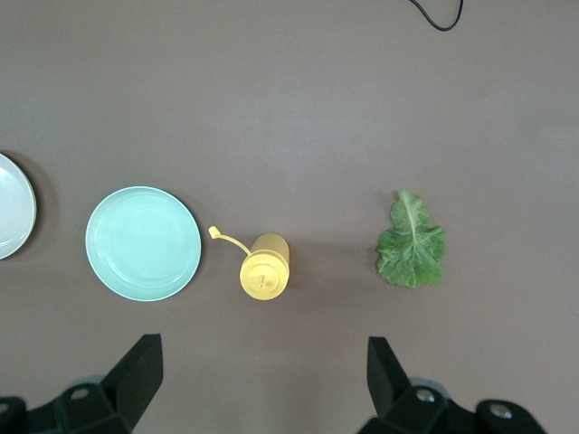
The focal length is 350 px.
Suppose the robot spins its wrist half a turn around the camera's viewing axis. Would the yellow squeeze bottle located at (264, 275) then appear right or left of the green lettuce leaf?
[1] left [2] right
=> [2] right
Would the horizontal pixel coordinate of the centre be larger than that of the green lettuce leaf?
[1] yes [2] no
=> [2] no
